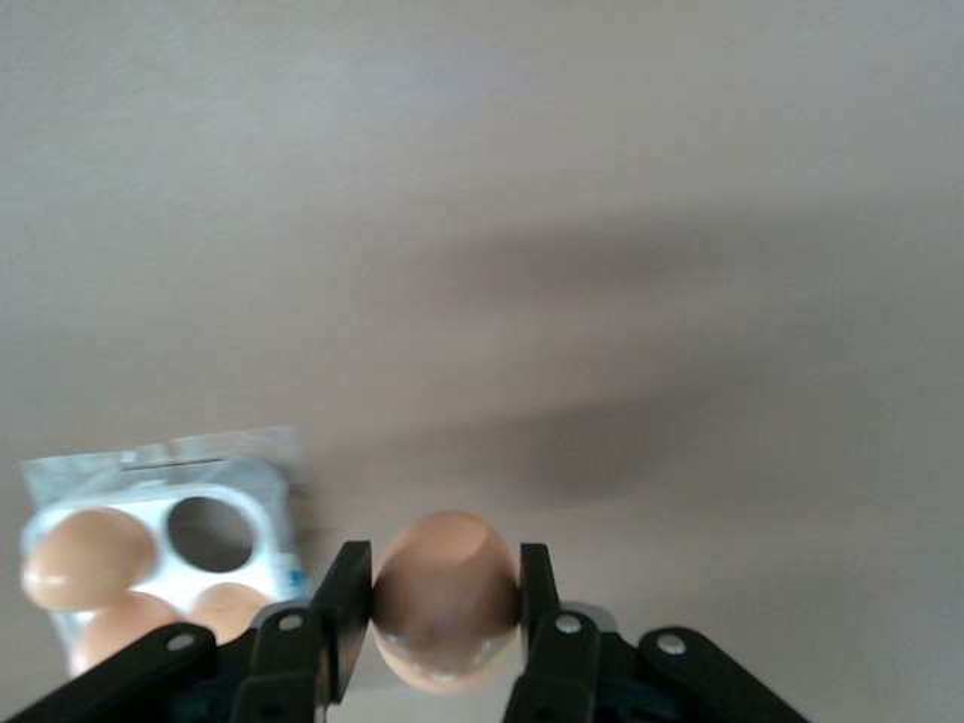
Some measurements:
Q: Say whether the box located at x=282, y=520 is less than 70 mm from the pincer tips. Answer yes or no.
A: no
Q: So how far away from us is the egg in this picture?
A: approximately 147 mm
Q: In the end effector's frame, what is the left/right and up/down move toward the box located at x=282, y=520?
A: left by 82 mm and down by 24 mm
